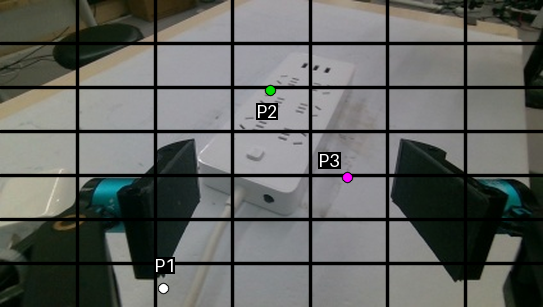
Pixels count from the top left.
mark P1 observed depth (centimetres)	18
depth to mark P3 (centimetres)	25
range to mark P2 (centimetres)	30
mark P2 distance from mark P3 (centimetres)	12
